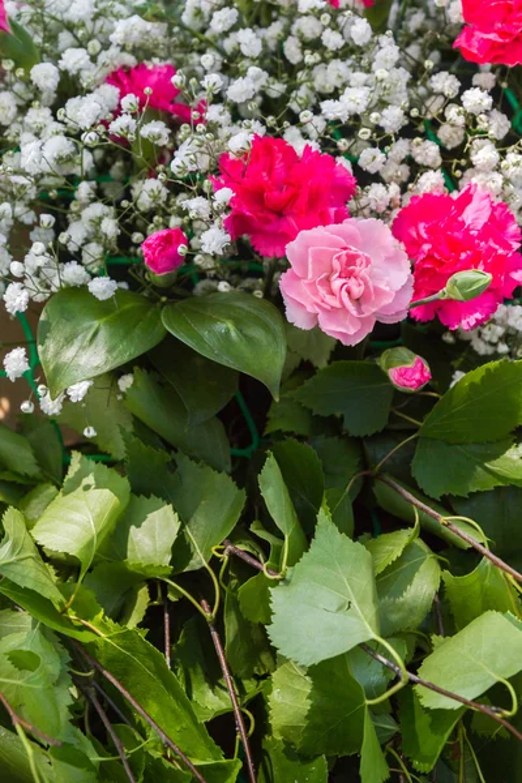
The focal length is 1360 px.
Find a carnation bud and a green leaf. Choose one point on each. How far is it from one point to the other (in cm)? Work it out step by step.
Carnation bud: at (405, 369), depth ≈ 52.7 cm
Green leaf: at (325, 600), depth ≈ 46.6 cm
Difference across the image ≈ 8.7 cm
Depth difference = 52.7 - 46.6 = 6.1 cm
Distance = √(difference across the image² + depth difference²) = √(8.7² + 6.1²) = 10.6 cm
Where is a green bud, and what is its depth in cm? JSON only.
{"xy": [467, 285], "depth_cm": 49.9}
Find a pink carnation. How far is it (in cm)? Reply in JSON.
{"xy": [282, 193], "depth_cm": 51.2}
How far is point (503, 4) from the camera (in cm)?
55.4
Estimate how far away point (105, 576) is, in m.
0.515
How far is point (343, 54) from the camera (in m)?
0.609
